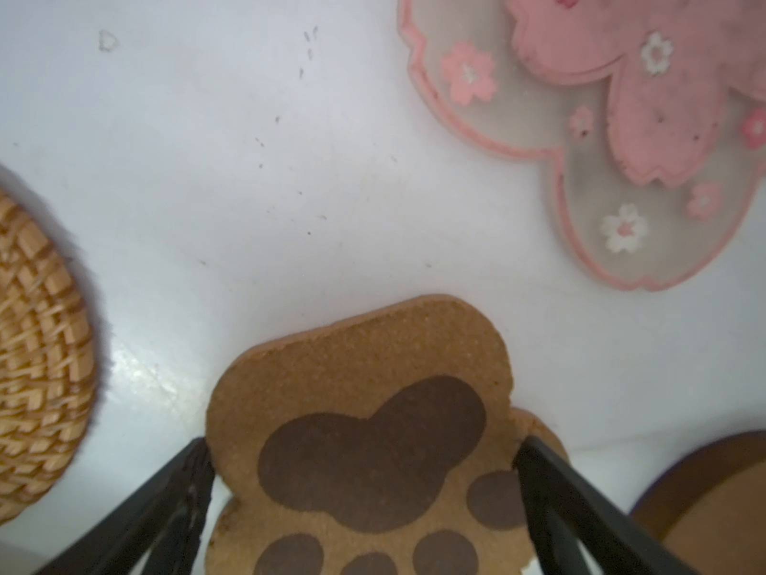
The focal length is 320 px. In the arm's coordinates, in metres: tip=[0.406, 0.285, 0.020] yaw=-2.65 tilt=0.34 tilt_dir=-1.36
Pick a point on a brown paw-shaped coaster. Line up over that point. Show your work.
Brown paw-shaped coaster: pixel (363, 359)
Going straight down, the gripper lands at: (359, 455)
Error right in the picture ≈ 0.000 m
Error up in the picture ≈ 0.028 m
Picture right, in the arm's axes = (cos(yaw), sin(yaw)) = (cos(-2.65), sin(-2.65)) = (-0.882, -0.472)
Picture up, in the arm's axes = (-sin(yaw), cos(yaw)) = (0.472, -0.882)
Move = error right · picture right + error up · picture up = 0.000 · (-0.882, -0.472) + 0.028 · (0.472, -0.882) = (0.013, -0.025) m
New position = tip + move = (0.406, 0.285) + (0.013, -0.025) = (0.419, 0.260) m
Length of the move = √(0.013² + (-0.025)²) = 0.028 m
Lined up already (within 0.02 m)? 0.028 ≥ 0.02, so no
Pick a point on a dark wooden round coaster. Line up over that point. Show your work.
Dark wooden round coaster: pixel (736, 498)
Going straight down, the gripper lands at: (359, 455)
Error right in the picture ≈ 0.125 m
Error up in the picture ≈ -0.020 m
Picture right, in the arm's axes = (cos(yaw), sin(yaw)) = (cos(-2.65), sin(-2.65)) = (-0.882, -0.472)
Picture up, in the arm's axes = (-sin(yaw), cos(yaw)) = (0.472, -0.882)
Move = error right · picture right + error up · picture up = 0.125 · (-0.882, -0.472) + (-0.020) · (0.472, -0.882) = (-0.120, -0.041) m
New position = tip + move = (0.406, 0.285) + (-0.120, -0.041) = (0.286, 0.244) m
Length of the move = √((-0.120)² + (-0.041)²) = 0.127 m
Lined up already (within 0.02 m)? 0.127 ≥ 0.02, so no
